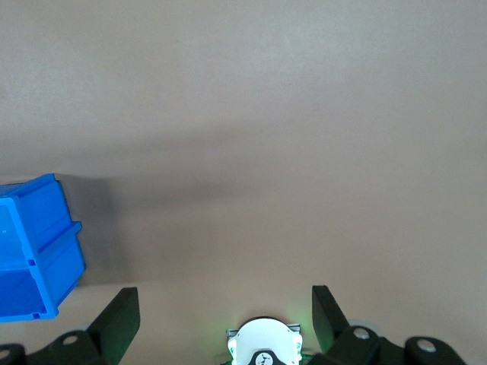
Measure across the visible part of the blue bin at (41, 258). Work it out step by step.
True size ≈ 27.0 cm
Opposite edges: (42, 176), (42, 318)
Size in pixels = 318 - 176 = 142 px
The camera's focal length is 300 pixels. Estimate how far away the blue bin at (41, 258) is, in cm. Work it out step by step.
Distance = focal length * true size / size in pixels = 300 * 27.0 / 142 = 57.0 cm
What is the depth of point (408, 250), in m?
0.66
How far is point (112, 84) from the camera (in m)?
0.56
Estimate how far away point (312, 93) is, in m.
0.56
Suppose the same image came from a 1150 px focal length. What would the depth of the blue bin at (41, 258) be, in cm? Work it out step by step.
Distance = focal length * true size / size in pixels = 1150 * 27.0 / 142 = 218.7 cm
